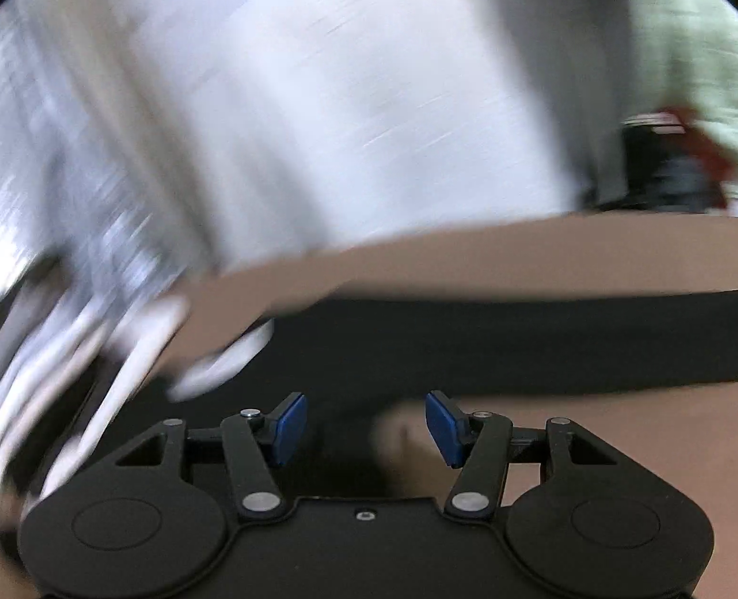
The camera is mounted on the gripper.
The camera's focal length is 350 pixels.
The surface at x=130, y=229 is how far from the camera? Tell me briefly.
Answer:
Roughly 96.4 centimetres from the viewpoint.
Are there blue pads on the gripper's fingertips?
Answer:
Yes, both of the gripper's fingertips have blue pads.
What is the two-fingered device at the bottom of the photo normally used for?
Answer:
Gripping and picking up objects.
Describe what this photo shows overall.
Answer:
A black gripper with its two fingers apart is in the foreground, facing a brown surface with a wide dark strip across it. Blurry white and dark shapes are on the left, and a pale, silvery backdrop is behind. Some dark, red and pale green things are at the upper right.
